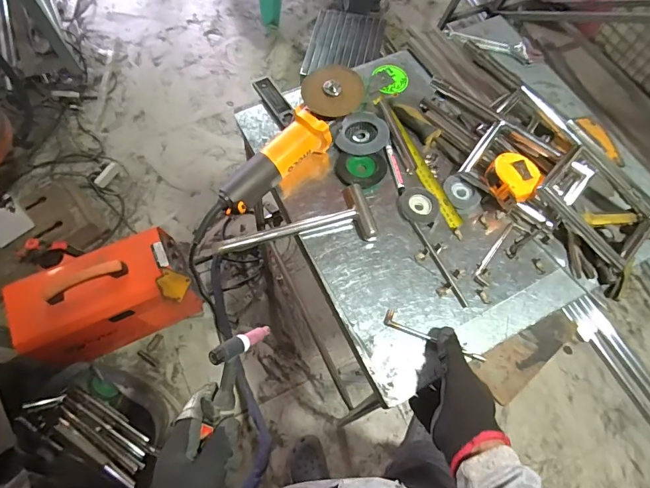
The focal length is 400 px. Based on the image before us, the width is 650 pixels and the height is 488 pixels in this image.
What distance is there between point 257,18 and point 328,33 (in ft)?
2.806

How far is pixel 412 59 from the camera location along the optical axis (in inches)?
30.44

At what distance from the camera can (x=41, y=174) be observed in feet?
5.605

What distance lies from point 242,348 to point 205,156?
1401 millimetres

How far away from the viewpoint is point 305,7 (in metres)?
2.183

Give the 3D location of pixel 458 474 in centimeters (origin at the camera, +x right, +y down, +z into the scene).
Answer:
(13.9, 24.0, 41.2)

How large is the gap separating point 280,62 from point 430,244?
1.722m

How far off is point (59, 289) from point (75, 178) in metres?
0.743

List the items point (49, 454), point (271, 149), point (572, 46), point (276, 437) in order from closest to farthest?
point (271, 149) < point (49, 454) < point (276, 437) < point (572, 46)

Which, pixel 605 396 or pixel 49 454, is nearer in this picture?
pixel 49 454

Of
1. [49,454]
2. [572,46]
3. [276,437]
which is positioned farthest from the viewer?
[572,46]

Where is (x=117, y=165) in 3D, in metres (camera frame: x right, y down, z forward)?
(-0.883, -0.335, 1.692)

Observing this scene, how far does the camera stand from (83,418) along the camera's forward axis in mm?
1135

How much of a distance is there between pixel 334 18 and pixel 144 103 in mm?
1003

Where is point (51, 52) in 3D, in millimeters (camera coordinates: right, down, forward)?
(-1228, -858, 1784)

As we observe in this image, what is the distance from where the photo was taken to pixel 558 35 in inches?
87.31

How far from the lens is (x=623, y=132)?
1.948 m

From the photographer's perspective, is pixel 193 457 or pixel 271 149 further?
pixel 271 149

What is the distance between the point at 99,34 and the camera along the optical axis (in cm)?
207.4

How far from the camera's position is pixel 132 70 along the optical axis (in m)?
1.976

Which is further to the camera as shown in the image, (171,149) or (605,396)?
(171,149)

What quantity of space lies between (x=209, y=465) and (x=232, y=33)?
2199mm

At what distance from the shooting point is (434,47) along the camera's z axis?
78.6cm
